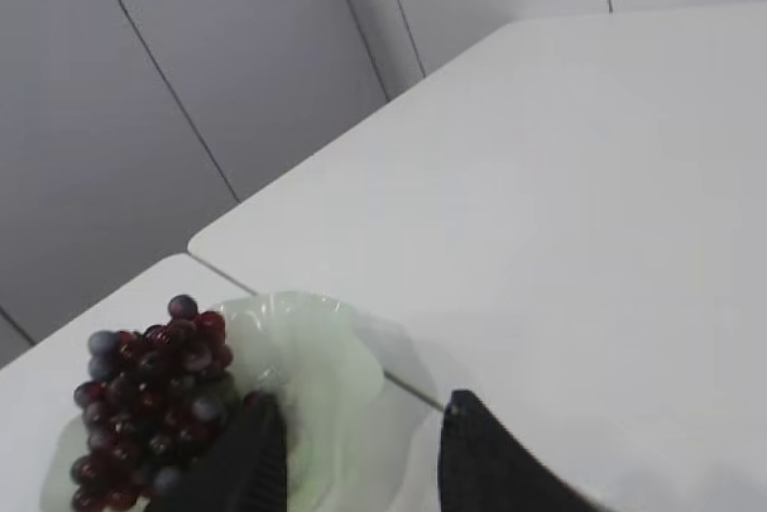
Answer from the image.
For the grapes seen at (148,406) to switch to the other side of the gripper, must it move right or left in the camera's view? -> right
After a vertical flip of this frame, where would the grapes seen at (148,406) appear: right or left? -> left
